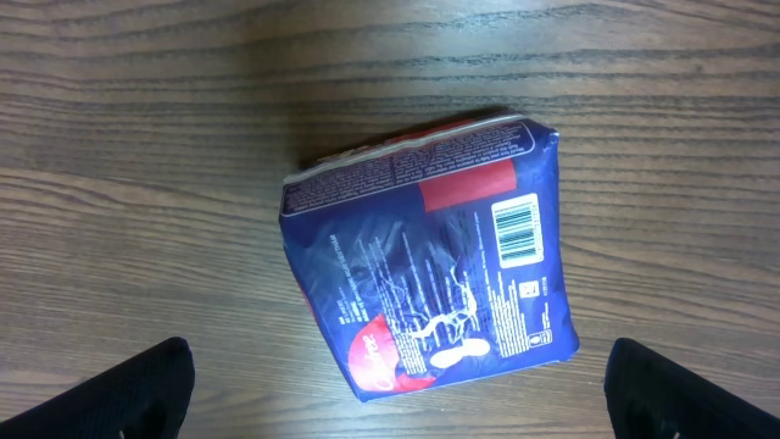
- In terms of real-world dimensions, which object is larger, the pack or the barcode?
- the pack
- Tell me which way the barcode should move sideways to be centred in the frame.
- left
